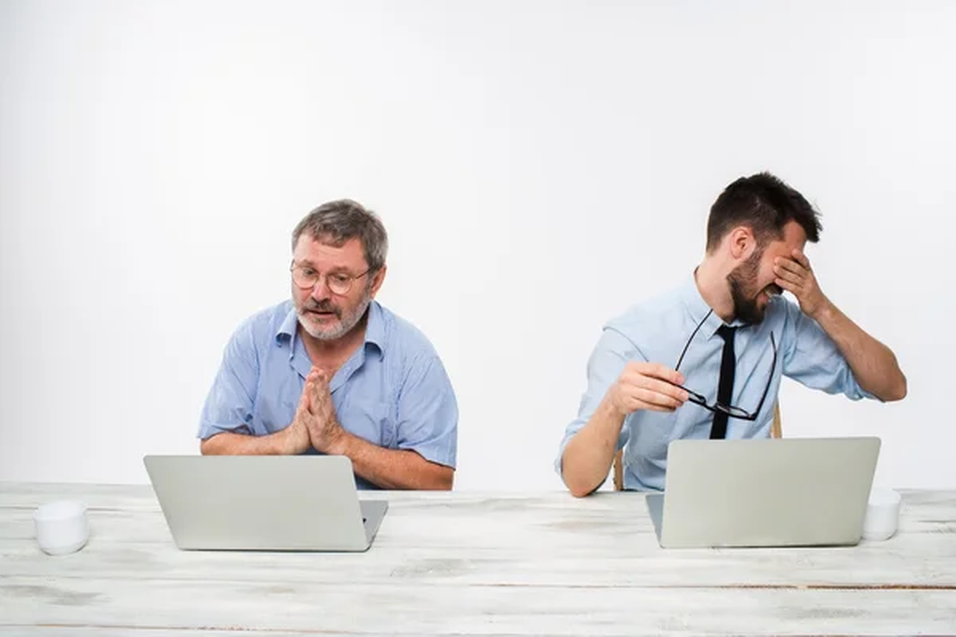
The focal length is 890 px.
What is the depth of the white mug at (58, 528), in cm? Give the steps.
Opposite edges: (34, 527), (89, 527)
True size ≈ 9.3 cm
Apparent size = 89 − 34 = 55 px
Depth = focal length × true size ÷ apparent size = 890 × 9.3 ÷ 55 = 150.5 cm
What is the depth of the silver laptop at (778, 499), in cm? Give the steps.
Opposite edges: (646, 495), (870, 495)
True size ≈ 36.0 cm
Apparent size = 870 − 646 = 224 px
Depth = focal length × true size ÷ apparent size = 890 × 36.0 ÷ 224 = 143.0 cm
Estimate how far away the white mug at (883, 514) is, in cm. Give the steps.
Opposite edges: (884, 487), (878, 541)
True size ≈ 9.1 cm
Apparent size = √((884 − 878)² + (541 − 487)²) = 54 px
Depth = focal length × true size ÷ apparent size = 890 × 9.1 ÷ 54 = 150.0 cm
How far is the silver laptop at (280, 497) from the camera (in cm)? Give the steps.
Opposite edges: (158, 503), (388, 503)
True size ≈ 37.3 cm
Apparent size = 388 − 158 = 230 px
Depth = focal length × true size ÷ apparent size = 890 × 37.3 ÷ 230 = 144.3 cm
